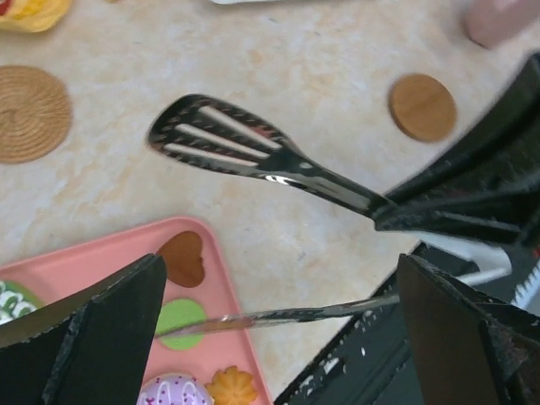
Move the heart cookie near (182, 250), not the camera: which way, horizontally, gets it centred in the image?
A) left B) right
B
The green disc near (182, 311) stays put; if you carried the coaster near (13, 103) there, would you move it right or left across the image?
A) left B) right
B
Picture-wise, does getting the green disc to the coaster near (13, 103) require moving it down or up?
A) down B) up
B
With the coaster near (13, 103) as the fixed target, is the heart cookie moved down or up in the image?
A) up B) down
A
Would a 9.6in advance along the gripper axis move the fingertips beyond the level of the heart cookie?
A) Yes B) No
A
